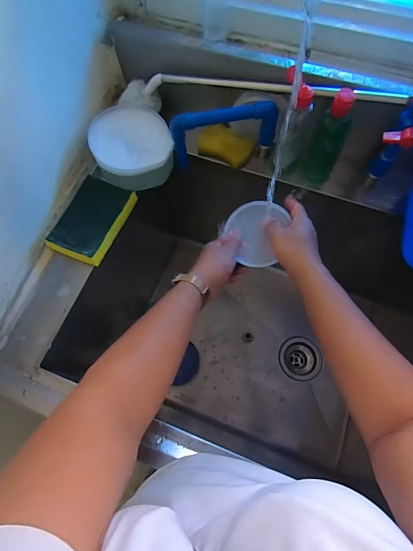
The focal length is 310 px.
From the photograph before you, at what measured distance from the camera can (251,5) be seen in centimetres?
50.7

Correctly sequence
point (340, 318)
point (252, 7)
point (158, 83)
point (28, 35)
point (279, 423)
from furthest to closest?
1. point (279, 423)
2. point (158, 83)
3. point (252, 7)
4. point (28, 35)
5. point (340, 318)

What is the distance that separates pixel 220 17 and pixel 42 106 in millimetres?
326

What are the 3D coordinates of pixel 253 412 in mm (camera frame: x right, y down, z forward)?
(122, 350, 805)

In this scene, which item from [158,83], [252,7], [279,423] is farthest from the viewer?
[279,423]

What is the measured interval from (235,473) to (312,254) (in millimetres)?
284

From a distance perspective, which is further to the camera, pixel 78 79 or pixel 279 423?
pixel 279 423

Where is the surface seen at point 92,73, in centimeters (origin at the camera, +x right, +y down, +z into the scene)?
(-21.1, -37.1, 57.8)

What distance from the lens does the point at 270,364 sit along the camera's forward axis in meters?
0.855

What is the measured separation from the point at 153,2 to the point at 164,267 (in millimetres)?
599

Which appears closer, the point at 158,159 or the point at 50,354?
the point at 50,354

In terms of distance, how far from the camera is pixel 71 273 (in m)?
0.538

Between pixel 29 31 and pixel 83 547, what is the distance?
1.990 feet

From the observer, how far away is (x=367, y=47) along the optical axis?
525mm

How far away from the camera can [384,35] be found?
1.659ft

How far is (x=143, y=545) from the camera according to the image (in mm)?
185

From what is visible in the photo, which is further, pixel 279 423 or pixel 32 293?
pixel 279 423

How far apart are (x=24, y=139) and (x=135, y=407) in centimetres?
43.9

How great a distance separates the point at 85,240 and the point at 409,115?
51.8 cm

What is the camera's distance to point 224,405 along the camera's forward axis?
805 mm

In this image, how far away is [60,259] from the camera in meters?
0.546

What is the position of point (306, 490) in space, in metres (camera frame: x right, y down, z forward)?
(0.073, 0.156, 0.228)

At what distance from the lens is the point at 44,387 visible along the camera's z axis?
48.4 cm
